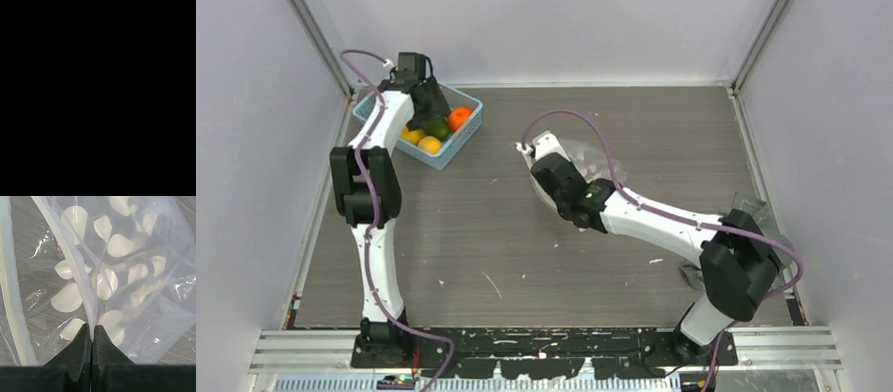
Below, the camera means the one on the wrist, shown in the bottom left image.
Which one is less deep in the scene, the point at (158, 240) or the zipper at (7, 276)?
The zipper at (7, 276)
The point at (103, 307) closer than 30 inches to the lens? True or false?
True
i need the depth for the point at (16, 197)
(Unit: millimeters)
Roughly 243 millimeters
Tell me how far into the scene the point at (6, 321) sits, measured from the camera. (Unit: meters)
Roughly 0.238 meters
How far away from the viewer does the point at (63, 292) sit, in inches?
Roughly 10.0 inches
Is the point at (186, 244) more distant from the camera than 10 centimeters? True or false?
True
